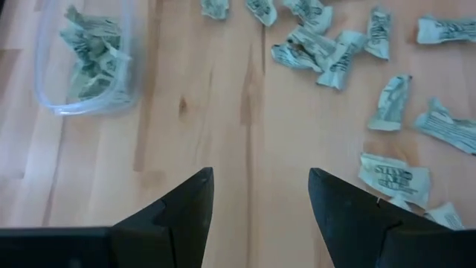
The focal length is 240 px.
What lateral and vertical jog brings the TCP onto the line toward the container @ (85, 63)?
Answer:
166 mm left and 42 mm up.
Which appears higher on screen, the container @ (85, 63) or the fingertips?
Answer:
The container @ (85, 63) is higher in the photo.
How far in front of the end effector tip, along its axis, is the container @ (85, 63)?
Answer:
153 mm or so.
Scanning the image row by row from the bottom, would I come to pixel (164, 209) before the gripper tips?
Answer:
Yes.
